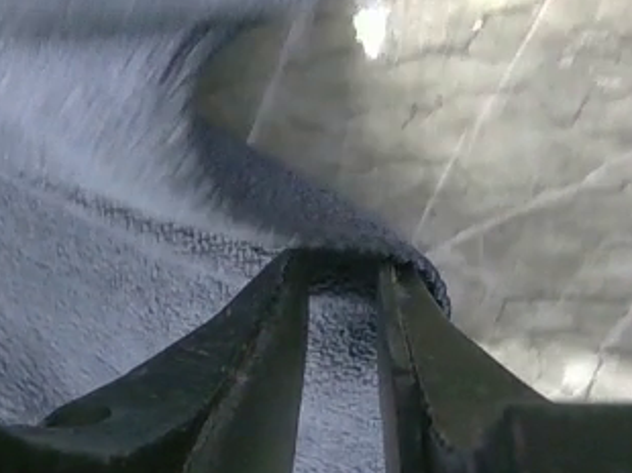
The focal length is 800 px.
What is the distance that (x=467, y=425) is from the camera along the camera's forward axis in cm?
7.3

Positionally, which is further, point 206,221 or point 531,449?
point 206,221

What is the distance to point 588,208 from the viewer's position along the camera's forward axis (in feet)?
0.44

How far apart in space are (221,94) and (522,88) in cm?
5.4

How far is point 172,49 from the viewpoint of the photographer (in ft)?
0.47

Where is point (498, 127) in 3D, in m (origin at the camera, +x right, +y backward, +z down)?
(0.030, -0.131, -0.018)

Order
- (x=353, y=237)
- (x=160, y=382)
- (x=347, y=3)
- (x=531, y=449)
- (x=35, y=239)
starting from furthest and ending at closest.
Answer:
1. (x=35, y=239)
2. (x=353, y=237)
3. (x=347, y=3)
4. (x=160, y=382)
5. (x=531, y=449)

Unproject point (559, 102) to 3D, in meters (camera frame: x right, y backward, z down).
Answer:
(0.039, -0.126, -0.022)

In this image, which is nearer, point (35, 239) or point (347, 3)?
point (347, 3)

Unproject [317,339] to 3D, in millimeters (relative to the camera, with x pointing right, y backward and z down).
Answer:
(0, -171, 21)

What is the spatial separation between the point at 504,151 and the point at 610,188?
1.9 cm

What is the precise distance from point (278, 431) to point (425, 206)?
1.80 inches

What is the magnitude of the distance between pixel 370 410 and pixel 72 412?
105 millimetres

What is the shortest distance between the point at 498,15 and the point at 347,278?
6.0 cm

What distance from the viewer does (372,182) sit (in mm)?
144

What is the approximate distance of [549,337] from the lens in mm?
150

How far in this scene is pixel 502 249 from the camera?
14.3cm

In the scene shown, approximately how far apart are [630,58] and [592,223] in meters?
0.03

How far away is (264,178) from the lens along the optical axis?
0.15 m

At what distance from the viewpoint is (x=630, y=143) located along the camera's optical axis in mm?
126

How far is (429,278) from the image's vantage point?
143mm

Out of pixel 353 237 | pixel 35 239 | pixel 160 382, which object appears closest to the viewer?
pixel 160 382
